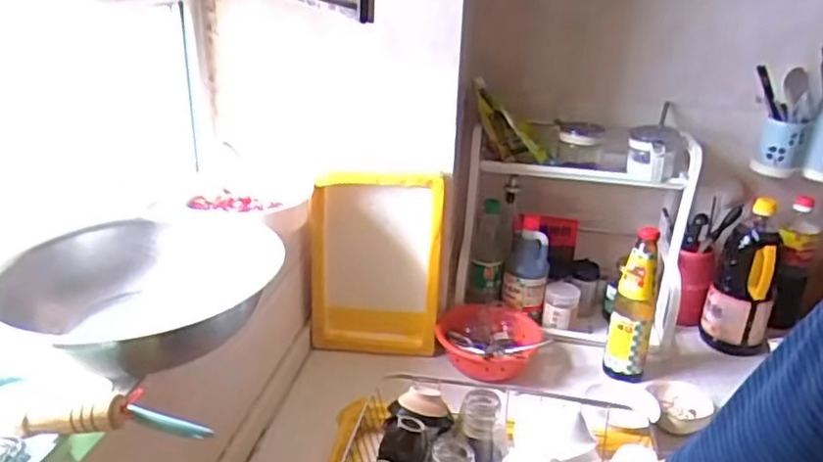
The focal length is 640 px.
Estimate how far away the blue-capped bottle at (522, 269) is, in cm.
124.3
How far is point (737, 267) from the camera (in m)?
1.157
